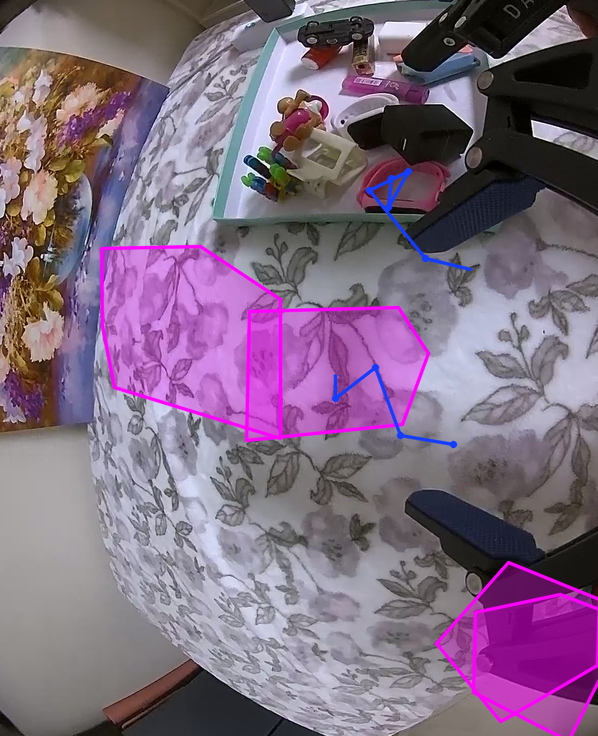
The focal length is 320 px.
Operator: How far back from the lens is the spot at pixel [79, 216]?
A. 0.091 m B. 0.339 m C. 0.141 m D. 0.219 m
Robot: B. 0.339 m
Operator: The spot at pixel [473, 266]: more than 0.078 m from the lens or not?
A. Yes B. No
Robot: A. Yes
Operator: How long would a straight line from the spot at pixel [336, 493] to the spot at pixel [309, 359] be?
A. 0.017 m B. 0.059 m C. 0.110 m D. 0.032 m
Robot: C. 0.110 m
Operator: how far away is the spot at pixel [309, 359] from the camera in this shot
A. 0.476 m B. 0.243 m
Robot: B. 0.243 m
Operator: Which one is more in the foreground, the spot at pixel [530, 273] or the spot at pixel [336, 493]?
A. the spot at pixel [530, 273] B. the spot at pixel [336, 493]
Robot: A. the spot at pixel [530, 273]
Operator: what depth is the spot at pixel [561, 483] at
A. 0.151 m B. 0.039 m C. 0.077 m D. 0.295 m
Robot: A. 0.151 m
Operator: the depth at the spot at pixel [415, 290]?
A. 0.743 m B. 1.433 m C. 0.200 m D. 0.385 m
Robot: C. 0.200 m
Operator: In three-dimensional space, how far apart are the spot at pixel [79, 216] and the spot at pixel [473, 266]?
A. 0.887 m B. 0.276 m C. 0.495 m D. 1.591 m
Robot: C. 0.495 m
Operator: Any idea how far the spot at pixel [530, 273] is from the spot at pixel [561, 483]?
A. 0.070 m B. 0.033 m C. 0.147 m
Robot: C. 0.147 m
